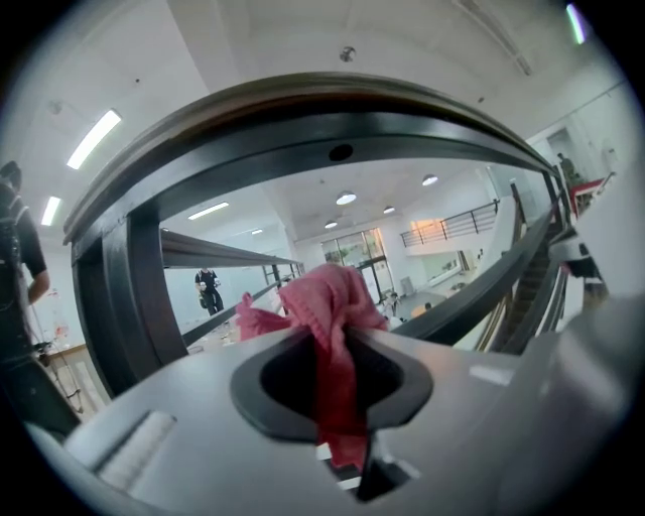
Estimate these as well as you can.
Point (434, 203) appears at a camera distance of 5.1 m.
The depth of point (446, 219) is 4.7 m.
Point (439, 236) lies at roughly 5.2 m from the camera.
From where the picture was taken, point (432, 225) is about 5.4 m away.
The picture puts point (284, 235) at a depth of 4.2 m.
